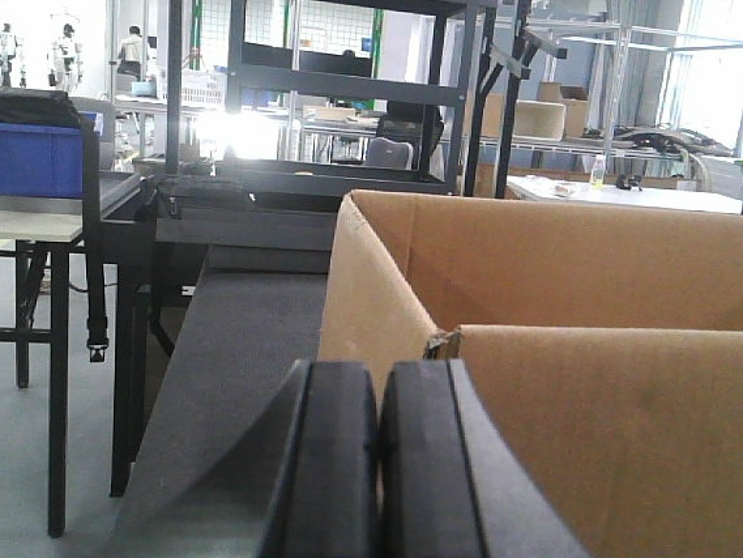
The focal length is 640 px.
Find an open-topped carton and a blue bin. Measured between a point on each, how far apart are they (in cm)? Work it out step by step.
Open-topped carton: pixel (619, 426), depth ≈ 23.9 cm
Blue bin: pixel (31, 153), depth ≈ 151.1 cm
Offset across the image ≈ 89.7 cm
Depth offset = 151.1 − 23.9 = 127.2 cm
Straight-line distance = √(offset across the image² + depth offset²) = √(89.7² + 127.2²) = 155.6 cm
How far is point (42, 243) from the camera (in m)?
1.579
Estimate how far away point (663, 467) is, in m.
0.245
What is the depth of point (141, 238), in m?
1.493
